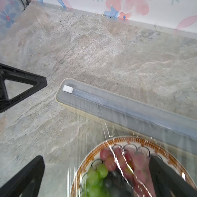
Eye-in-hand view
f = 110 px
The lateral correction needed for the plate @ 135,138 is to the right.
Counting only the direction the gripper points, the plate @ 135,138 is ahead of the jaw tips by 4 in.
